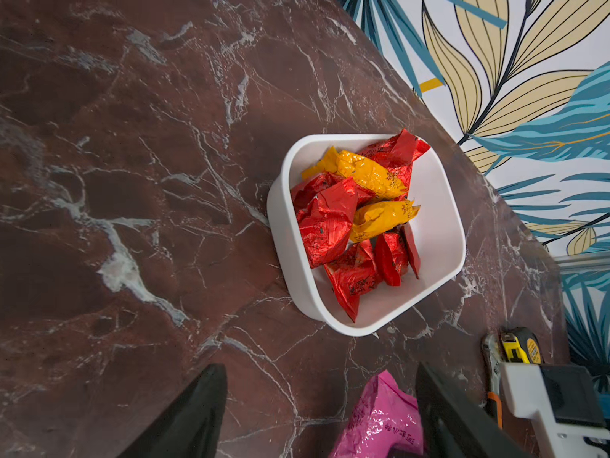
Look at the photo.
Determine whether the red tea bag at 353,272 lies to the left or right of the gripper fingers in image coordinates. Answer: Right
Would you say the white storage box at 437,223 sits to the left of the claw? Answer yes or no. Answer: No
